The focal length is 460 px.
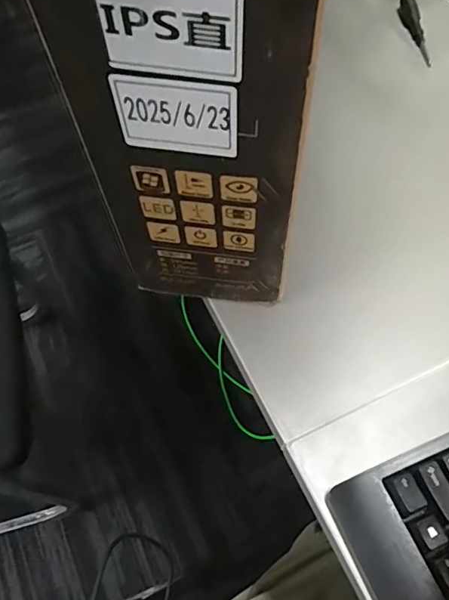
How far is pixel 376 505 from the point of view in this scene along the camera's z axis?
0.29 metres

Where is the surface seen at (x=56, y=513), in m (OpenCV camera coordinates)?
(-0.368, 0.466, 0.968)

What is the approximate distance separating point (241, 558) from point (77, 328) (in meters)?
0.74

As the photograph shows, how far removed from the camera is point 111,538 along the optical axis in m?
0.98

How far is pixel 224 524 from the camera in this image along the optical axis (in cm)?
97.9

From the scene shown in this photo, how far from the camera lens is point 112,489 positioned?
101.6 centimetres

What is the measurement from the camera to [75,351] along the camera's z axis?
1.26 metres

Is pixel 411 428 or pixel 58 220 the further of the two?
pixel 58 220

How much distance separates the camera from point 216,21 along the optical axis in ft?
0.65

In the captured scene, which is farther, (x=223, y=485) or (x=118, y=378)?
(x=118, y=378)

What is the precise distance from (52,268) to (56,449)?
55.0 cm

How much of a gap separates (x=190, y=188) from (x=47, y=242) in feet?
4.09

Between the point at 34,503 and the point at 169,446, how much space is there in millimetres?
313

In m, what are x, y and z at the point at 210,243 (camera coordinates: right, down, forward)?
(-0.009, -0.037, 0.324)

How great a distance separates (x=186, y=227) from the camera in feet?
1.03

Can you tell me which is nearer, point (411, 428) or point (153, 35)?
point (153, 35)

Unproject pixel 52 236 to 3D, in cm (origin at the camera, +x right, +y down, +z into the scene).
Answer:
(-51.5, -18.2, 142.4)

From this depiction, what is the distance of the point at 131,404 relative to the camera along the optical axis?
3.746 ft

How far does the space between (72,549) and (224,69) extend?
1053 mm

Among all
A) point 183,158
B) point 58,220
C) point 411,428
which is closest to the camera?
point 183,158

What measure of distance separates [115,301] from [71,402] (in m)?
0.32

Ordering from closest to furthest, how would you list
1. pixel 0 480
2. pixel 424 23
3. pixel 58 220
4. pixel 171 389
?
1. pixel 424 23
2. pixel 0 480
3. pixel 171 389
4. pixel 58 220

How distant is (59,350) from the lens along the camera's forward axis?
1271mm
